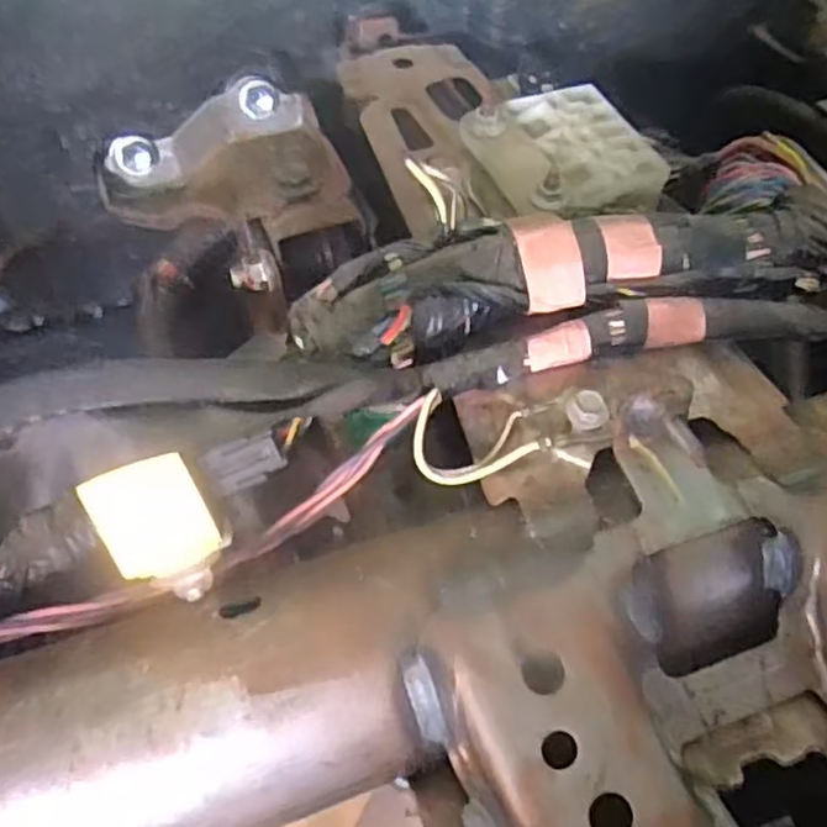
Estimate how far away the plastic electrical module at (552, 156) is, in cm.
33.2
